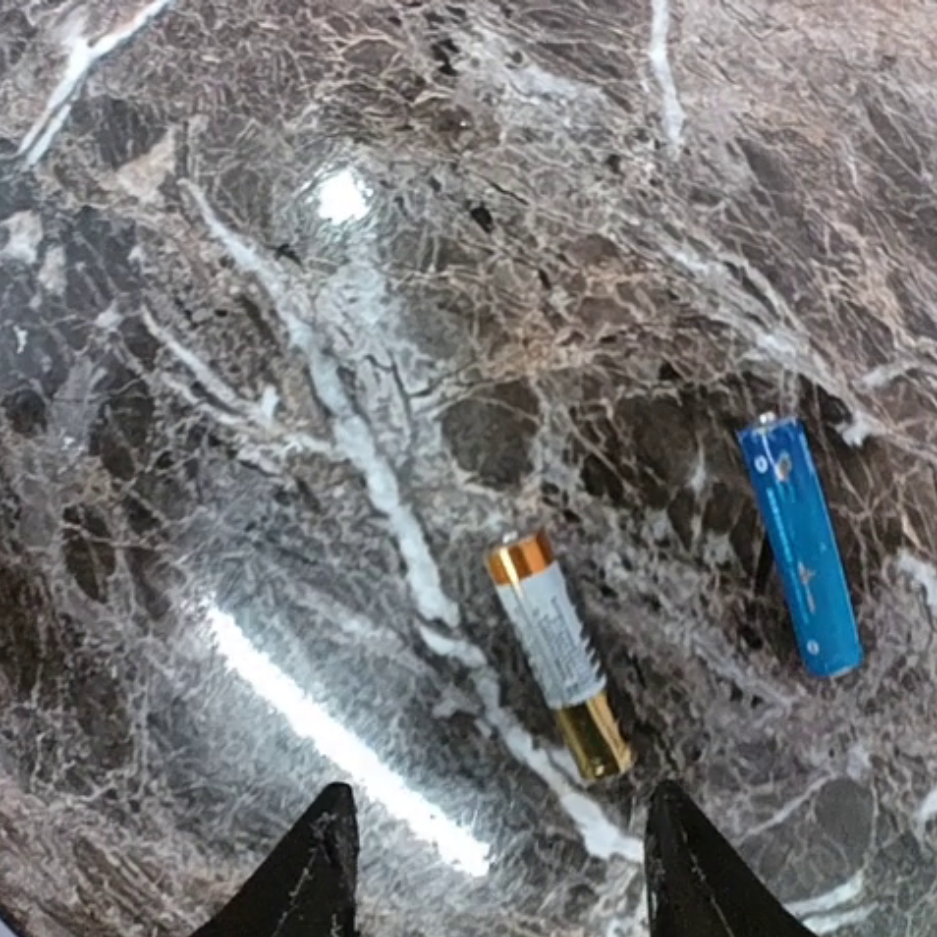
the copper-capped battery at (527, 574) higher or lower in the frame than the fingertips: higher
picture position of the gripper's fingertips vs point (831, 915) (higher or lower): higher
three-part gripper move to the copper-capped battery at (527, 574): right by 0.2 inches, up by 1.2 inches, forward by 0.8 inches
